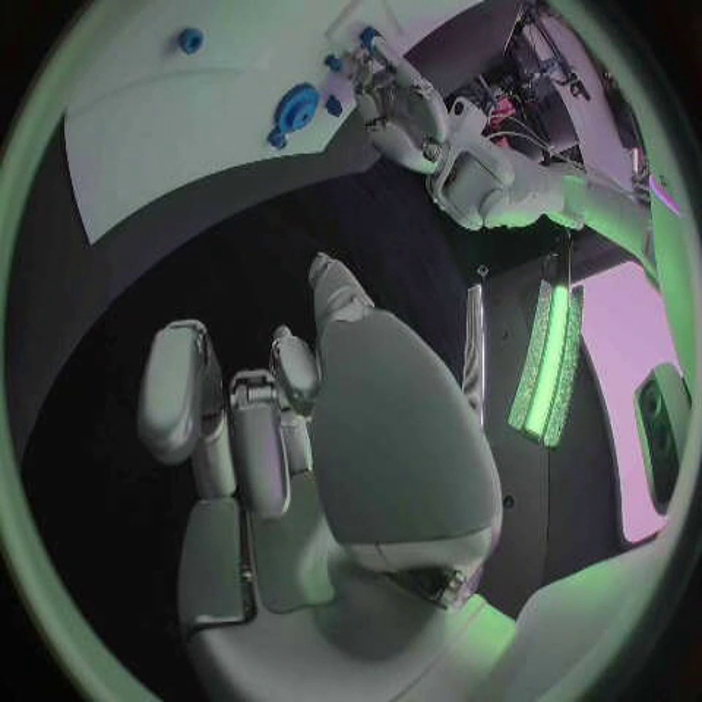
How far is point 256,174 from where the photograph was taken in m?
0.252

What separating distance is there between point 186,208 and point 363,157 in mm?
557

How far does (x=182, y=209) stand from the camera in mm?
177

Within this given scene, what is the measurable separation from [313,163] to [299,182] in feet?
0.171

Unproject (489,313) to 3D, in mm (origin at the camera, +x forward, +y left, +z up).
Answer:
(2210, -1914, 391)

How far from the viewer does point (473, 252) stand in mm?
2628

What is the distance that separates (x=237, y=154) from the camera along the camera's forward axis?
0.577ft

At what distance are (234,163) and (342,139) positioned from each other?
0.273 metres

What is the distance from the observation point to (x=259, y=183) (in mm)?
279

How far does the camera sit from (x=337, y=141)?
333 millimetres

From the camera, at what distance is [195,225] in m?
0.223

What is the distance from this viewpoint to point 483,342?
202.8 centimetres

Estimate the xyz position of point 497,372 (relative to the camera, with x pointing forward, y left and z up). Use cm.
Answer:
(167.7, -157.0, -17.9)

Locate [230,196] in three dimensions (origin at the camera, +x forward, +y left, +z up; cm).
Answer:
(24.5, 17.9, 19.3)

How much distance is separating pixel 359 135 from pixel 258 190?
269 millimetres

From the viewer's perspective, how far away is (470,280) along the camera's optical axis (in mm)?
2891
